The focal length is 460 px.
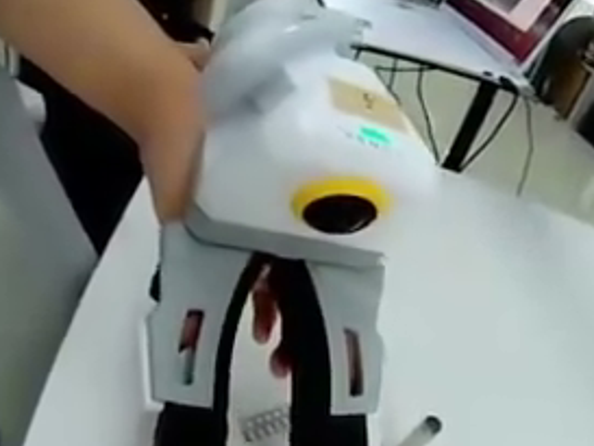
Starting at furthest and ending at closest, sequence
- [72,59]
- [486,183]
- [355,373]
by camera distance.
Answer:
[486,183] → [72,59] → [355,373]

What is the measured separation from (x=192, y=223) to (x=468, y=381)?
0.893 feet

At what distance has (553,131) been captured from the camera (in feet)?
13.193

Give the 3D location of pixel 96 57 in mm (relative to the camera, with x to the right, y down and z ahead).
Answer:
(-91, -84, 197)

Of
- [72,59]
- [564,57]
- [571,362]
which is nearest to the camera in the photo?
[72,59]

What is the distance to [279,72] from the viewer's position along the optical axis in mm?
129

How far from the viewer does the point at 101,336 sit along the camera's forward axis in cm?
28.1

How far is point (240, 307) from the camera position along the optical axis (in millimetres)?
162

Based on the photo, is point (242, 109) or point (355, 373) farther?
point (355, 373)

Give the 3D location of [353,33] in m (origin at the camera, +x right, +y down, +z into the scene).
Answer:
(0.019, -0.063, 0.141)

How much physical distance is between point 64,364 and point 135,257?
0.110m

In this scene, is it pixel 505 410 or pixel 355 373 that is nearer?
pixel 355 373

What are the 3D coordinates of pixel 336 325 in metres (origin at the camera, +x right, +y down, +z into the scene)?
(0.015, 0.038, 0.169)

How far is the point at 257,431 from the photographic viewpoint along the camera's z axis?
10.00 inches

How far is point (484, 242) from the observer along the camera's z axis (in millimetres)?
491

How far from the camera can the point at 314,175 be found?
0.124m

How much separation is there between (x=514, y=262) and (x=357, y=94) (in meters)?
0.423

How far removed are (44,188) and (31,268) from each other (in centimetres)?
5.7

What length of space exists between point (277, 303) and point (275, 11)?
0.372 feet

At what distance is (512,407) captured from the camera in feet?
1.039

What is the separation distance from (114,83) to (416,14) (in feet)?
2.160

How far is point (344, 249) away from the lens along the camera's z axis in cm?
16.2

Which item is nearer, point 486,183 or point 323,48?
point 323,48
